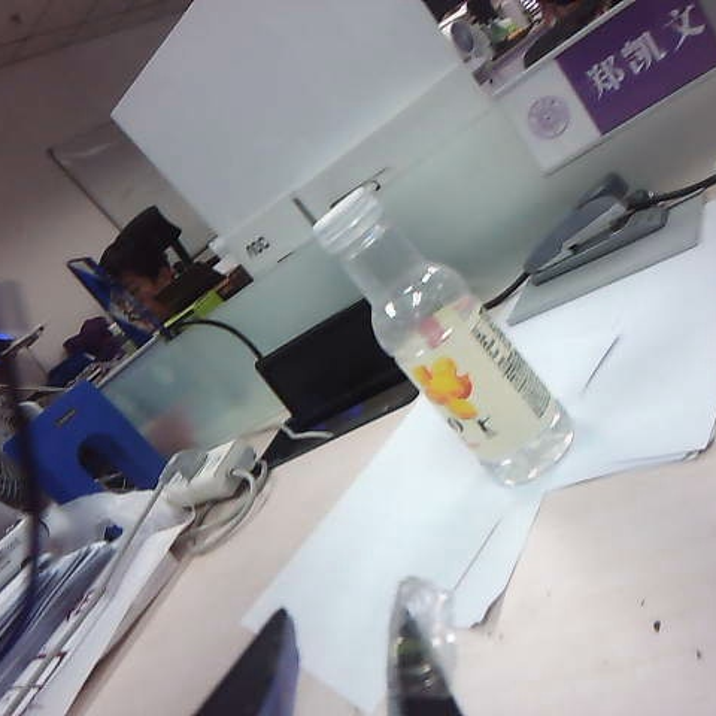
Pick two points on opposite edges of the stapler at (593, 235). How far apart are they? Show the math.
Real size ≈ 5.3 cm
Endpoints: (578, 203), (603, 256)
Size in the image = sqrt((603 - 578)^2 + (256 - 203)^2) = 59 px
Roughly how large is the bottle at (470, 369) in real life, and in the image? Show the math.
Real size ≈ 20.2 cm
Endpoints: (334, 208), (551, 464)
Size in the image = sqrt((551 - 334)^2 + (464 - 208)^2) = 336 px
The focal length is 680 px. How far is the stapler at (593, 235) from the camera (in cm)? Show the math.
Distance = focal length * real size / size in the image = 680 * 5.3 / 59 = 61.1 cm
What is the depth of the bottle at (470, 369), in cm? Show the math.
Distance = focal length * real size / size in the image = 680 * 20.2 / 336 = 40.9 cm
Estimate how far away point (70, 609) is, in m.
0.725
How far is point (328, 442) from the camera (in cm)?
71.8
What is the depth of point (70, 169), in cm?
443.7
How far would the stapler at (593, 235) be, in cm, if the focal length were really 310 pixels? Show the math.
Distance = focal length * real size / size in the image = 310 * 5.3 / 59 = 27.8 cm
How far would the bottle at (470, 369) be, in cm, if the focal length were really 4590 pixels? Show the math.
Distance = focal length * real size / size in the image = 4590 * 20.2 / 336 = 275.9 cm
